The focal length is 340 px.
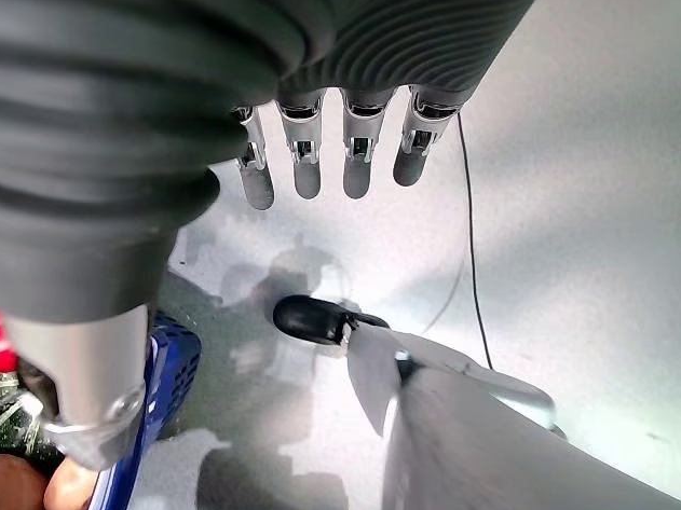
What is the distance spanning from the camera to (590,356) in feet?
2.078

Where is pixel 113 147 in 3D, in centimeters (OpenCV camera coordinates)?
(-2.9, -1.4, 4.3)

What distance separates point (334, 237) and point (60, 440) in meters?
0.540

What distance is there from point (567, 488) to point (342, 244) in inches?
20.60

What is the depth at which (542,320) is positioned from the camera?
626 millimetres

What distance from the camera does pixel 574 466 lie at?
0.106m

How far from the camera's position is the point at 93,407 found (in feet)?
0.243

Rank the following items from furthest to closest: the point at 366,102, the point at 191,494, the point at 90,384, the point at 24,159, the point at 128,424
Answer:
the point at 191,494 → the point at 366,102 → the point at 128,424 → the point at 90,384 → the point at 24,159

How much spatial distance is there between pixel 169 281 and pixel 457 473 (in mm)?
563

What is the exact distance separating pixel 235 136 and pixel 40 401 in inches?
2.70

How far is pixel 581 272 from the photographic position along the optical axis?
64.7cm

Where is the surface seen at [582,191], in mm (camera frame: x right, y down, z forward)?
(453, -119, 670)

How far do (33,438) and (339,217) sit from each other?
0.507 m

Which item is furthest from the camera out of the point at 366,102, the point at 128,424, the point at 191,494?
the point at 191,494

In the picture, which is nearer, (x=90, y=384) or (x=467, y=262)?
(x=90, y=384)

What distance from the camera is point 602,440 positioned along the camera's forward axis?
624 mm

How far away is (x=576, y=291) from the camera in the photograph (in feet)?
2.102

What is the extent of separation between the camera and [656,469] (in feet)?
2.060

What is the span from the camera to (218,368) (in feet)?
1.843

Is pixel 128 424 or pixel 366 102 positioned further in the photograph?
pixel 366 102

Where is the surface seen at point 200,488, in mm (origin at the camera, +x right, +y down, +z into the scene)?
(-229, 382, 533)

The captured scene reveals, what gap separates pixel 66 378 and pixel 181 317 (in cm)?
55.1
